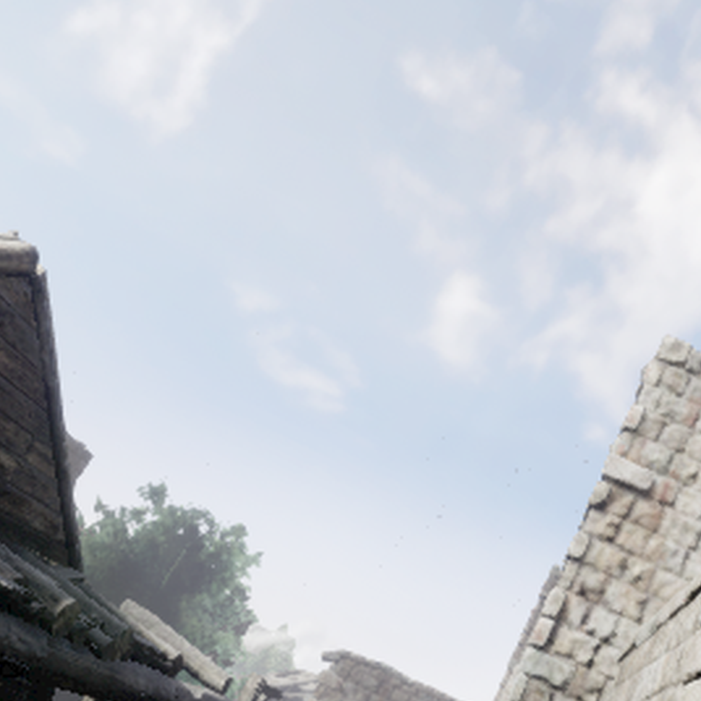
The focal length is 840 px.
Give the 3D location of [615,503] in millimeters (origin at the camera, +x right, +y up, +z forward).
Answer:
(3698, -2157, 10956)

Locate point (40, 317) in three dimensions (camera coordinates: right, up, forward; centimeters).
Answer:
(-379, 26, 1160)

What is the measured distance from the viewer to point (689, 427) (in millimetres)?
11330

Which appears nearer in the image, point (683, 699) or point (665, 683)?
point (683, 699)

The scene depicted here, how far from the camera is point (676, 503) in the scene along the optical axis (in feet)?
35.5

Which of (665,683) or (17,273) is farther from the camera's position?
(17,273)

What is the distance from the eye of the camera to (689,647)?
5781 millimetres

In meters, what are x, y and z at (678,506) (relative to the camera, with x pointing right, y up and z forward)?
(4.55, -2.18, 10.80)

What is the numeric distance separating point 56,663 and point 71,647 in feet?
2.18

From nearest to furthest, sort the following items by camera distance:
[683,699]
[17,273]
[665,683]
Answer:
[683,699], [665,683], [17,273]

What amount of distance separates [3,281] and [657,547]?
8.84m

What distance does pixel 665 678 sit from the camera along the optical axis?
20.3ft

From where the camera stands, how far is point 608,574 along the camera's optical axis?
1050 centimetres

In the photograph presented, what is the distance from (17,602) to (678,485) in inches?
324

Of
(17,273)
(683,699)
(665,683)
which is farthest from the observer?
(17,273)

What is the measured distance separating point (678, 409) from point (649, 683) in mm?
5510

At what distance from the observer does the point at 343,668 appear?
953 inches

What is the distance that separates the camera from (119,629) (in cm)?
1083

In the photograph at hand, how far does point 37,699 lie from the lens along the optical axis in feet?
43.5

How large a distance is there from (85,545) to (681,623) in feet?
93.3

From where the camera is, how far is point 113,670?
35.4 ft

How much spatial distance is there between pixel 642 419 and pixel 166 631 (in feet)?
30.9
